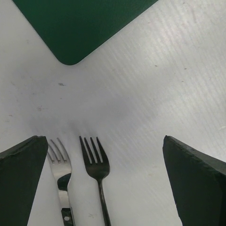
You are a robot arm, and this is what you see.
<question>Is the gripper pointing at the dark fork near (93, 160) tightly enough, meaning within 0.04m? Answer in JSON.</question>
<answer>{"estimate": false}</answer>
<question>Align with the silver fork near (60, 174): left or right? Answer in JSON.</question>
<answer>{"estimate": "left"}</answer>
